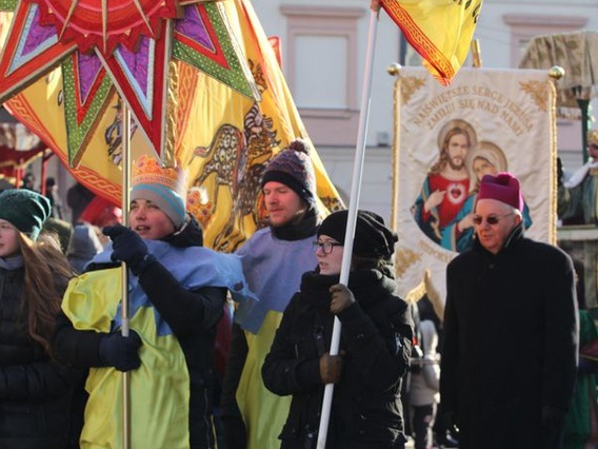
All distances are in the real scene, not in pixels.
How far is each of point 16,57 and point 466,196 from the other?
7.67m

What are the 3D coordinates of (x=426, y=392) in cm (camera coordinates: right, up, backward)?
(112, -146, -2406)

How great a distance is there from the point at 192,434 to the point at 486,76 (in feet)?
27.9

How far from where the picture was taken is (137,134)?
17.6 metres

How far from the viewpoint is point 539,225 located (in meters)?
18.8

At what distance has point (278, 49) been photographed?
19242 mm

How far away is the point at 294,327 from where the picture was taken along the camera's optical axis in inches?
432

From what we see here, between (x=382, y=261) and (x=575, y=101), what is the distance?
1340 cm

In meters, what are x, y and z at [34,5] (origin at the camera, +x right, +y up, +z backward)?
(-1.14, 0.94, -11.83)

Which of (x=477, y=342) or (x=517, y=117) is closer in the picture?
(x=477, y=342)

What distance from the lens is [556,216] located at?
62.0ft

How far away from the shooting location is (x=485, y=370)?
12.0 meters

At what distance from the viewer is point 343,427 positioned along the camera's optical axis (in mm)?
10685

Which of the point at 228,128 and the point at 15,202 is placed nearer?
the point at 15,202

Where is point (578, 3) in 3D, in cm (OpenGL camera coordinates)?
(699, 552, -6895)

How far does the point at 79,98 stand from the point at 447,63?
5.16ft

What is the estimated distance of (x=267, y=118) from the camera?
16778 millimetres

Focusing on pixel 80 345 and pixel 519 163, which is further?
pixel 519 163

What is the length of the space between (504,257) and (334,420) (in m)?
1.76

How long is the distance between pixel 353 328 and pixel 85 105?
75.6 inches

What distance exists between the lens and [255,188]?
656 inches
